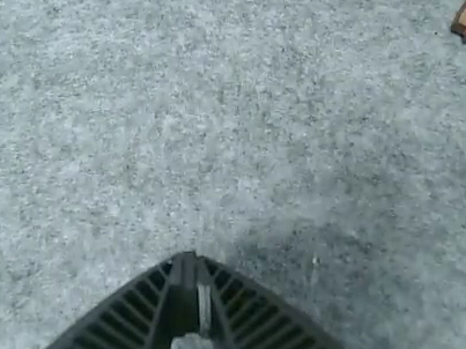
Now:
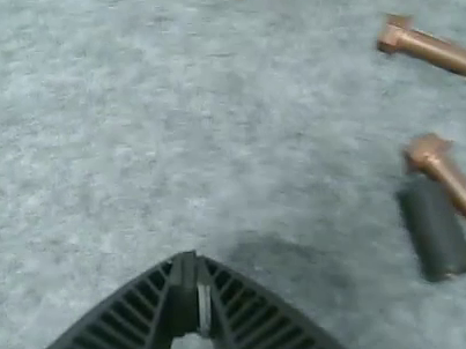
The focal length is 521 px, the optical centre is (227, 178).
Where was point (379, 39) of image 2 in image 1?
[455, 21]
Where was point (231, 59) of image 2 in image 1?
[292, 31]
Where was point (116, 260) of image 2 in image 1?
[156, 239]
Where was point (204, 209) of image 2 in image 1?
[255, 191]
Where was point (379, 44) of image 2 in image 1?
[455, 26]
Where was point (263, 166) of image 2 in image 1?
[322, 150]
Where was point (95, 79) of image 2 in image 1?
[145, 42]
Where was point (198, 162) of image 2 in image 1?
[251, 140]
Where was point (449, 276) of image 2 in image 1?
out of view
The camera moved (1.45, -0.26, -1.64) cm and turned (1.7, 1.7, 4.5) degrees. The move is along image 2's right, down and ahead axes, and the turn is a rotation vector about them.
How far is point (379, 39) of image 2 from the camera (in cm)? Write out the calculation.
In image 1: (455, 21)
Lens distortion: small
Without the rotation = (455, 21) rotated by (-1.7, -1.7, -4.5) degrees = (423, 23)
Parallax in x = 423 − 379 = 44 px
Pixels from centre = 423 − 227 = 196 px
Depth = (focal length × move right − pixels from centre × move ahead) ÷ parallax = (521 × 1.45 − 196 × (-1.64)) ÷ 44 = (755.45 − (-321.44)) ÷ 44 = 1076.89 ÷ 44 = 24.5 cm
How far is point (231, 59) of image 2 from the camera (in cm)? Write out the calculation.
In image 1: (292, 31)
Lens distortion: small
Without the rotation = (292, 31) rotated by (-1.7, -1.7, -4.5) degrees = (265, 44)
Parallax in x = 265 − 231 = 34 px
Pixels from centre = 265 − 227 = 38 px
Depth = (focal length × move right − pixels from centre × move ahead) ÷ parallax = (521 × 1.45 − 38 × (-1.64)) ÷ 34 = (755.45 − (-62.32)) ÷ 34 = 817.77 ÷ 34 = 24.1 cm
